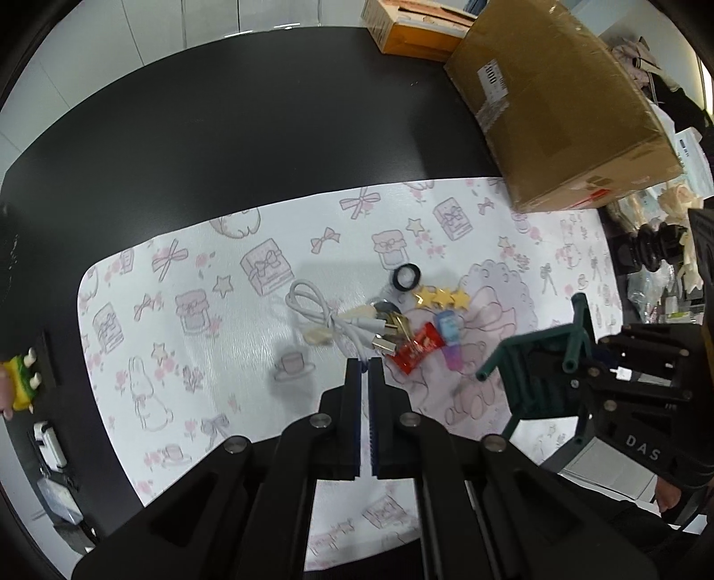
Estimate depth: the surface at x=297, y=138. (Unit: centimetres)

About 22.9cm.

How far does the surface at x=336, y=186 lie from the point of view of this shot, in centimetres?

Maybe 23.2cm.

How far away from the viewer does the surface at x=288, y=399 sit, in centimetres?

The surface at x=288, y=399 sits about 20.5cm away.

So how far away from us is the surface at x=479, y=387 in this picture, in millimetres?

Estimated at 245mm.

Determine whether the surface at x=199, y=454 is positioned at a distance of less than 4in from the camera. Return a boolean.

False

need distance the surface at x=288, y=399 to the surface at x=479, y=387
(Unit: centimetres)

Somewhere around 18.0cm.

